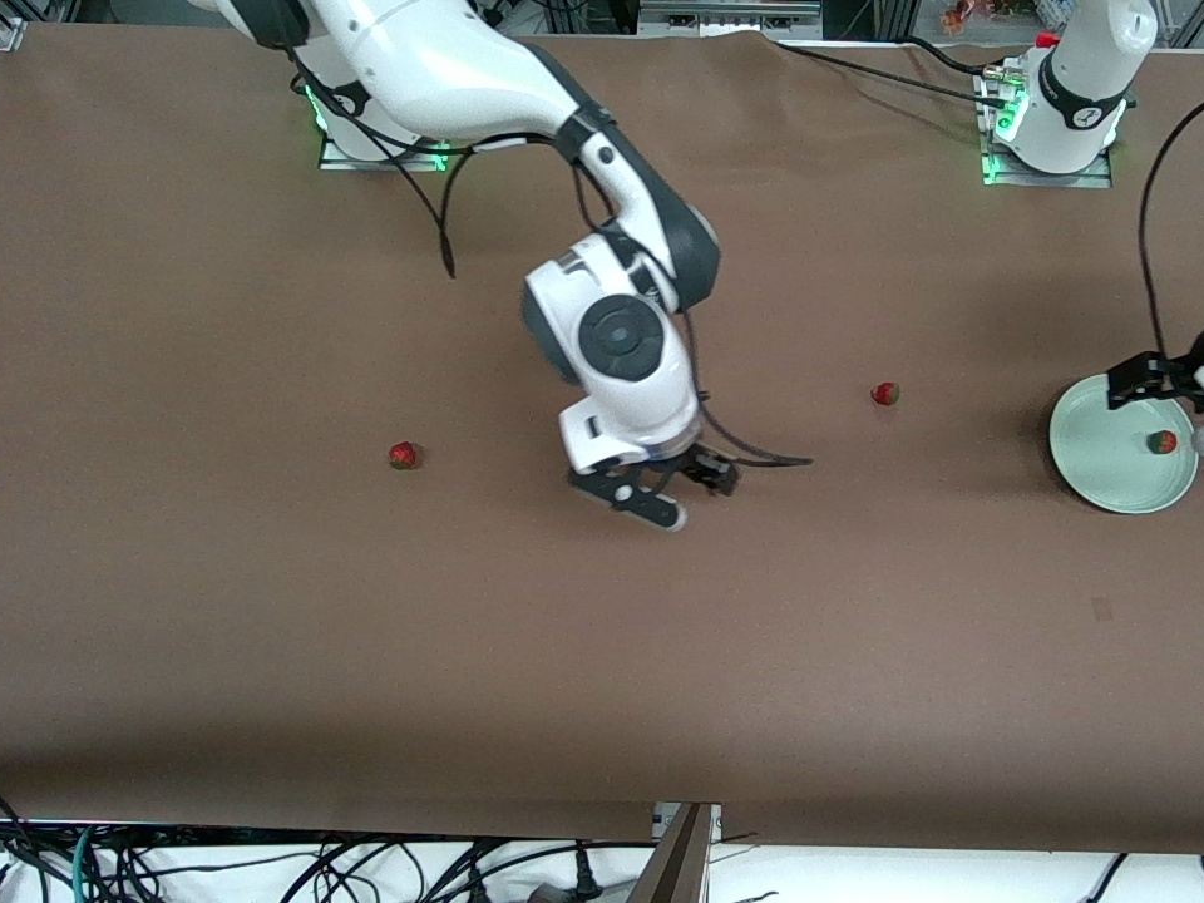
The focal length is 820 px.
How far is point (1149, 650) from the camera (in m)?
1.02
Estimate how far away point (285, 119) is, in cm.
127.8
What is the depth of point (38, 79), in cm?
130.6
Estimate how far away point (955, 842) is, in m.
0.95
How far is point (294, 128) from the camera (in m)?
1.27
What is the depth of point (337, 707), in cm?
100.0
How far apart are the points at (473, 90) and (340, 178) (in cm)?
71.9
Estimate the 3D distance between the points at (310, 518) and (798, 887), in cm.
76.6
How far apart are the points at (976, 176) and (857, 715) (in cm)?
81.1
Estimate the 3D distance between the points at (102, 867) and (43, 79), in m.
1.19
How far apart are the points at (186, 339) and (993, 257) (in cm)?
117.0
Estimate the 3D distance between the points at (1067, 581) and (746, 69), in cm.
90.1
